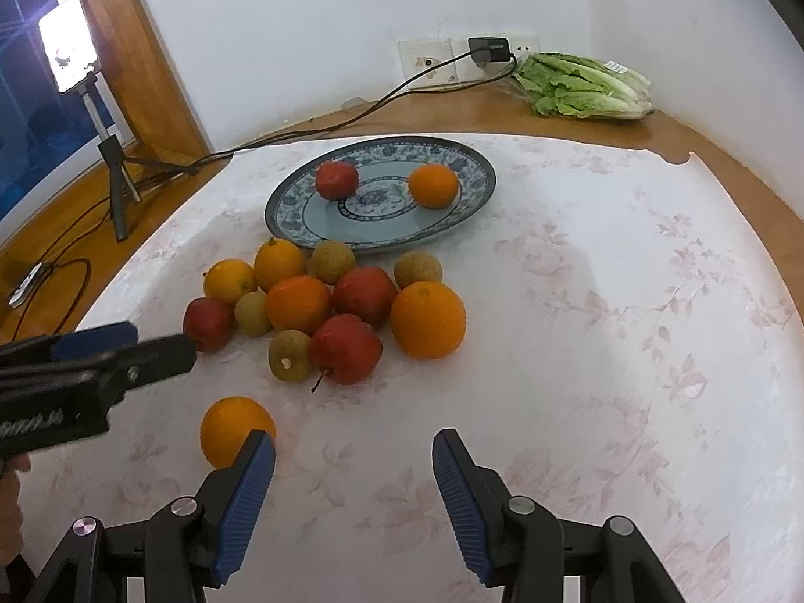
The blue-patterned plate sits 9.4 in from the camera.
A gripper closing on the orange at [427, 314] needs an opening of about 1.3 in.
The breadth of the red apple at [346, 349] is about 1.2 in.
